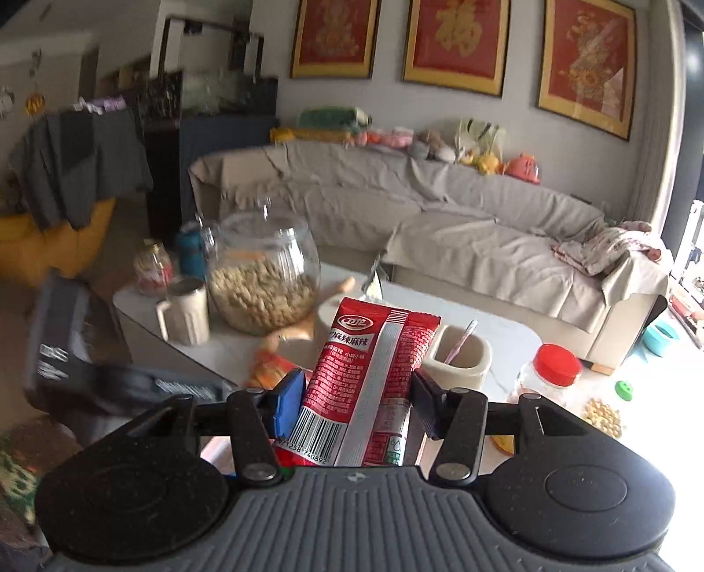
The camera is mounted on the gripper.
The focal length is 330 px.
### Based on this photo, what's the distance between the spoon at (467, 334) and the cream mug at (185, 317) in centimeters?
55.2

### Based on this photo, what's the distance between the covered sofa at (440, 220) and the point at (383, 555) in centimeters?
168.6

### Based on this photo, what's the distance between the red-lidded jar at (550, 370) and the point at (122, 122) in centimeters?
157.0

### Based on this photo, what's the distance between the point at (213, 153) and the point at (342, 423) in centimeters?
223.1

### Based on this photo, what's the distance between the point at (335, 73) and the point at (196, 291) in centimeters?
216.1

### i need the depth for the spoon at (467, 334)
[centimeters]
43.4

### the covered sofa at (440, 220) or the point at (342, 423) nearer to camera
point at (342, 423)

### Need the farther of the cream mug at (185, 317) and the red-lidded jar at (550, 370) from the camera.
cream mug

